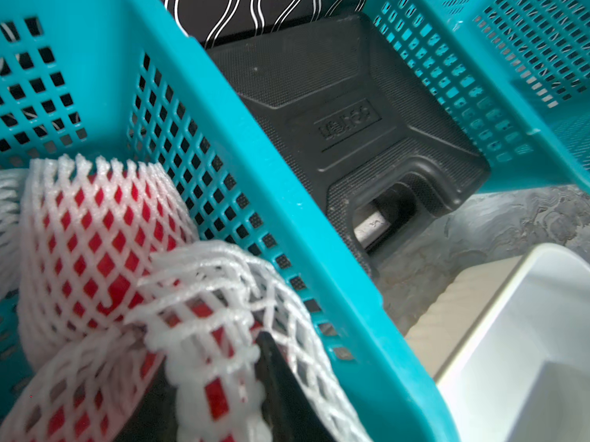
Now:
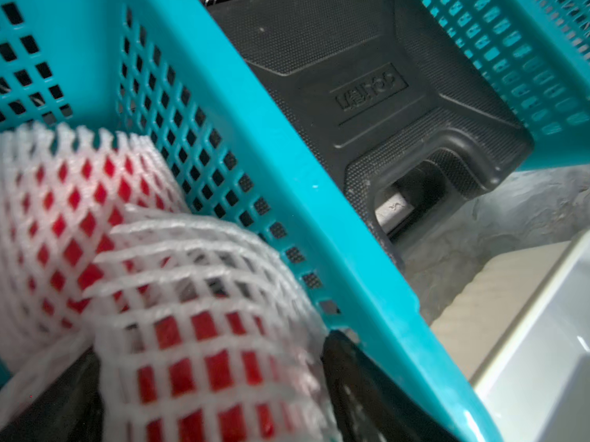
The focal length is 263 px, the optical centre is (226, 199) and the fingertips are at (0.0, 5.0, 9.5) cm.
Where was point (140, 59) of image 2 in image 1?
[153, 95]
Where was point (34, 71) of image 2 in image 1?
[58, 101]
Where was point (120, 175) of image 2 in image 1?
[142, 199]
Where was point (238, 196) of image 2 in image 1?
[235, 212]
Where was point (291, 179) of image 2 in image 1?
[280, 198]
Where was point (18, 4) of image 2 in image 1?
[52, 48]
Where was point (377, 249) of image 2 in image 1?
[351, 259]
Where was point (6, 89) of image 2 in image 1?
[33, 116]
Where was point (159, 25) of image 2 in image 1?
[172, 70]
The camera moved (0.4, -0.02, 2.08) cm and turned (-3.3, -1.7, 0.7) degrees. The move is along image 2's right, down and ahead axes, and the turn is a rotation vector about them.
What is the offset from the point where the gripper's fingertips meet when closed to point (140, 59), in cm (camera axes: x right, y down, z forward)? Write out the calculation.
Same point in image 1: (153, 95)
Lens distortion: small
Corrected for the turn = (153, 95) rotated by (3.3, 1.7, -0.7) degrees = (158, 79)
Disparity in y = 79 - 59 = 20 px
Pixels from centre = 79 - 199 = -120 px
Depth = (focal length * move down - pixels from centre * move ahead) / disparity = (263 * (-0.02) - (-120) * 2.08) / 20 = (-5.26 - (-249.6)) / 20 = 244.34 / 20 = 12.2 cm
Right of the camera ~ -4.0 cm
Down from the camera ~ -6.1 cm
From the fingertips = (right, down, depth) - fingertips = (-4.0, -6.1, 12.2) - (0.0, 5.0, 9.5) = (-4.0, -11.1, 2.7) cm
Would the fingertips close on that exact spot? no
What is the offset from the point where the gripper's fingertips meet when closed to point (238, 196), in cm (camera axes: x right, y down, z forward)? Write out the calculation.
Same point in image 1: (235, 212)
Lens distortion: small
Corrected for the turn = (235, 212) rotated by (3.3, 1.7, -0.7) degrees = (243, 197)
Disparity in x = 243 - 238 = 5 px, too small to triangulate
Depth ~ 11.4 cm
Right of the camera = (x - centre x) * depth / focal length = (238 - 226) * 11.4 / 263 = 0.5 cm
Down from the camera = (y - centre y) * depth / focal length = (196 - 199) * 11.4 / 263 = -0.1 cm
From the fingertips = (right, down, depth) - fingertips = (0.5, -0.1, 11.4) - (0.0, 5.0, 9.5) = (0.5, -5.1, 1.9) cm
Would the fingertips close on that exact spot? no
